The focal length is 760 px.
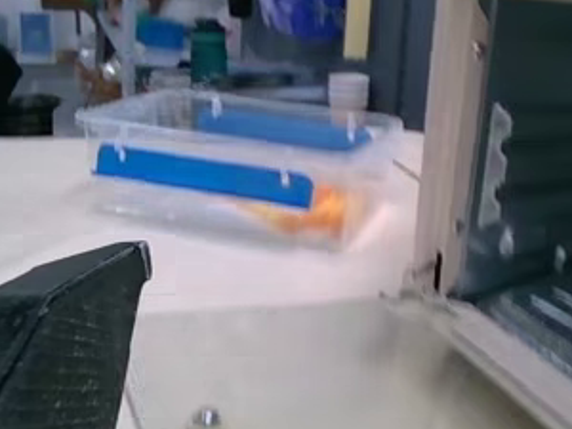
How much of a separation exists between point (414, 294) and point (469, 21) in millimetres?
127

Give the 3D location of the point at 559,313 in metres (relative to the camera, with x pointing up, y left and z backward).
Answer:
(-0.045, -0.125, -0.332)

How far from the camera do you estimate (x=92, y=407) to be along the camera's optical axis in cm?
8.4

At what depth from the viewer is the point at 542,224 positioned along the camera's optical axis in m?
0.346

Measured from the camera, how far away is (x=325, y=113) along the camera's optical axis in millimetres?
641

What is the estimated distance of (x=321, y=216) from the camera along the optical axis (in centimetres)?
53.0

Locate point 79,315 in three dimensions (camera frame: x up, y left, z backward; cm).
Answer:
(-1.1, 2.1, -8.2)

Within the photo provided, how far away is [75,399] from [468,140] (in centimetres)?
26.0

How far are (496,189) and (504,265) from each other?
3.8cm

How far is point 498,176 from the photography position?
32.7cm

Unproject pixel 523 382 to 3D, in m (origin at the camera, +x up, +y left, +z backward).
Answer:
(-0.063, -0.090, -0.277)

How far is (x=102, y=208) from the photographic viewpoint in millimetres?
584

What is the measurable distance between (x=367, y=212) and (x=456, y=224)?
0.277 meters

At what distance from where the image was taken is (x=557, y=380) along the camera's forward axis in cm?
27.9

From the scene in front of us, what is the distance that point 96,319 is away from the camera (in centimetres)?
8.7

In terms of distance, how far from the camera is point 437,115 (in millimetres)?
313

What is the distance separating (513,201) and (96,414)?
28.0 cm
